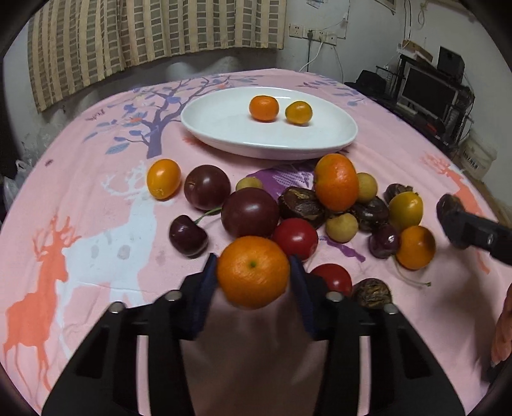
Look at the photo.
Query: the depth at the pink deer-print tablecloth at x=96, y=198 (centimeters)?
Result: 17.3 centimetres
Query: Compared to 1.6 centimetres, is the round orange at x=253, y=272 wider? Reply YES or NO.
Result: YES
Query: How far is the white oval plate at x=224, y=128 from where the picture was taken (centimeters)?
Result: 26.4 centimetres
Query: Tell me how far into the scene the round orange at x=253, y=272 sits, measured from the camera. Report lengths in centimeters.
Result: 9.9 centimetres
